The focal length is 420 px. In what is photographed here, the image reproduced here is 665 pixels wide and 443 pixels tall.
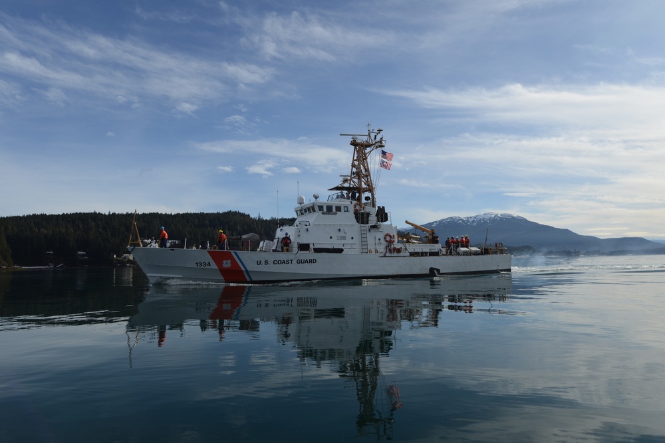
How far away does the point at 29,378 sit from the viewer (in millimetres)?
7664

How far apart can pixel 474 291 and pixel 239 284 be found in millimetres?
14659

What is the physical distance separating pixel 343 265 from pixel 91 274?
4468 cm

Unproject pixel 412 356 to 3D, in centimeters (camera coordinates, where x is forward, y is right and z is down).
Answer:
(898, 171, 289)

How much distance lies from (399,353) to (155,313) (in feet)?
34.9

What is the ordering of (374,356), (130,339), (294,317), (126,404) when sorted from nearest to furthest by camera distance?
(126,404) < (374,356) < (130,339) < (294,317)

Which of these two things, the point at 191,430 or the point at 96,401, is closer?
the point at 191,430

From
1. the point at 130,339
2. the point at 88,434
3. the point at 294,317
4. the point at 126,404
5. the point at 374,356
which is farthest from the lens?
the point at 294,317

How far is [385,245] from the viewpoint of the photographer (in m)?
32.2

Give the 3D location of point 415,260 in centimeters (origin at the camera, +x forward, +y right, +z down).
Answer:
(3309, 650, 308)

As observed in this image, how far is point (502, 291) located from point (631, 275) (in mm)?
22591

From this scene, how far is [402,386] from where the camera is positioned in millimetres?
7035

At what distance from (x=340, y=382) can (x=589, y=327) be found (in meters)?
8.79

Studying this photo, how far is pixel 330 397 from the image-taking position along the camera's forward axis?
259 inches

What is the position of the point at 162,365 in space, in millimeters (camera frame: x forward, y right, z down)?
(8414, -3389, 2879)

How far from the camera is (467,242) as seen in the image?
124ft

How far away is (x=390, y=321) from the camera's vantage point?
13609 millimetres

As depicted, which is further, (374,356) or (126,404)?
(374,356)

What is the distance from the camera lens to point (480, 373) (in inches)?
305

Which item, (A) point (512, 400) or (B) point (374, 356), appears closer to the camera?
(A) point (512, 400)

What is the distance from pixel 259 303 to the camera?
18.7 meters

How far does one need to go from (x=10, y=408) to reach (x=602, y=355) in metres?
10.8

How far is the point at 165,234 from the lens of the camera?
26766 mm
